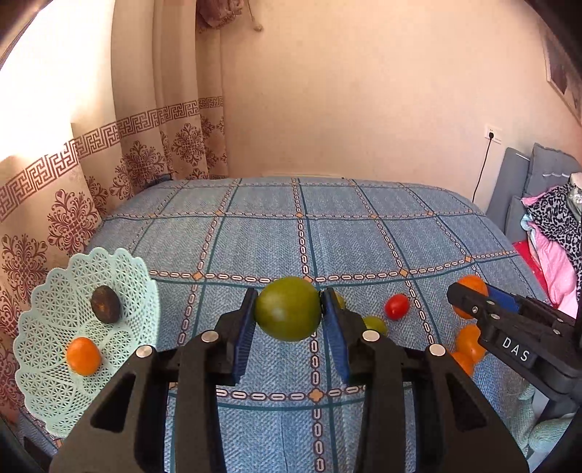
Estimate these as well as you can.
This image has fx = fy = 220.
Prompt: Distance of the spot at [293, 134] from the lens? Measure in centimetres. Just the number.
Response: 98.2

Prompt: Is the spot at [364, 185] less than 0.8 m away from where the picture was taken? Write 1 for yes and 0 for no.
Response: 1

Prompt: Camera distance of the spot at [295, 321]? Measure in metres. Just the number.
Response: 0.107

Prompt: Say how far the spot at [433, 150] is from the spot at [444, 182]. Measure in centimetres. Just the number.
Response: 22.3

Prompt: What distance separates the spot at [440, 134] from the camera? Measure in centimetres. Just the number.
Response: 89.9

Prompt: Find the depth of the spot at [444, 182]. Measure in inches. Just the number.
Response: 41.5

